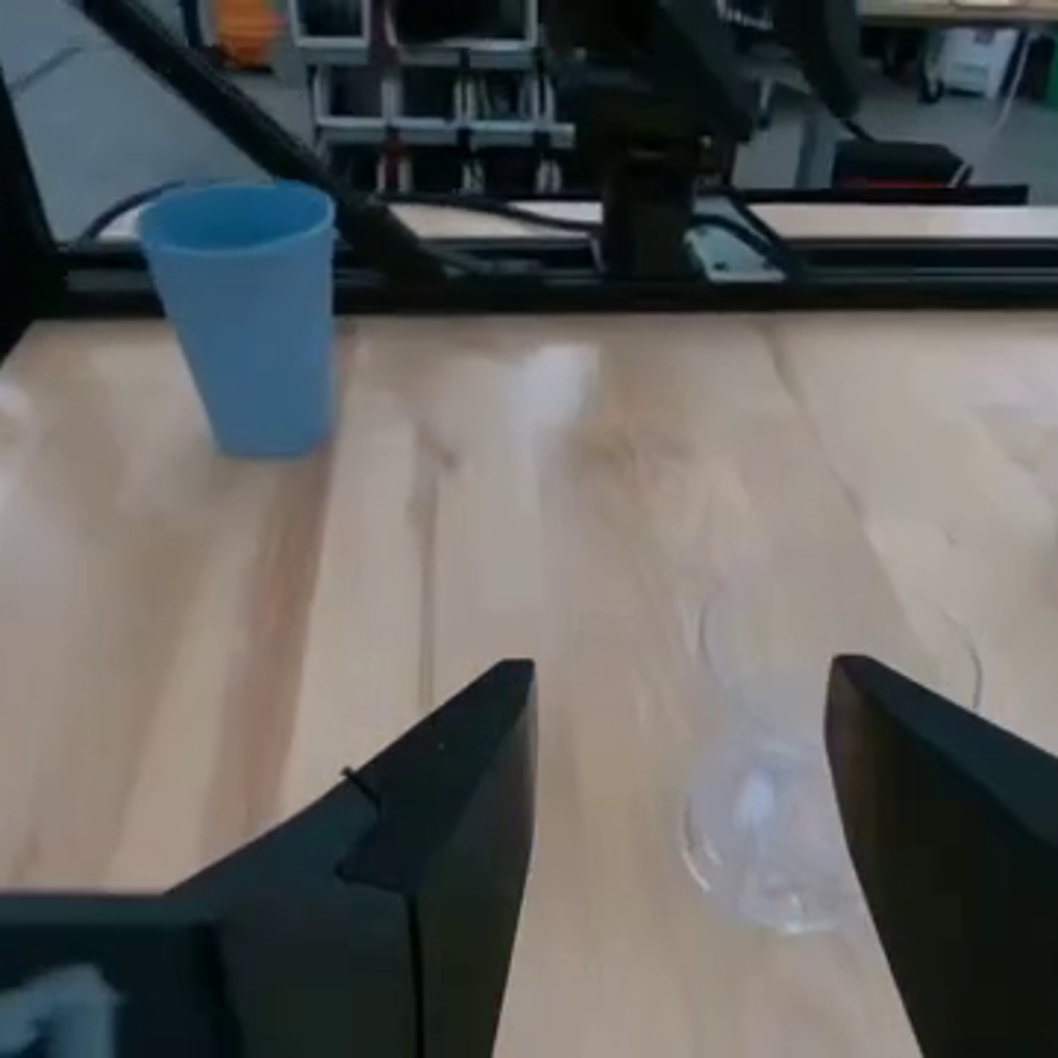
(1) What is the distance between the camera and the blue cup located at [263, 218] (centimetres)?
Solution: 42.8 centimetres
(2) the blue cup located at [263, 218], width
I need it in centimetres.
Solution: 6.6 centimetres
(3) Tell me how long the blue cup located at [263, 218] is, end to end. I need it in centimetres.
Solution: 11.9 centimetres
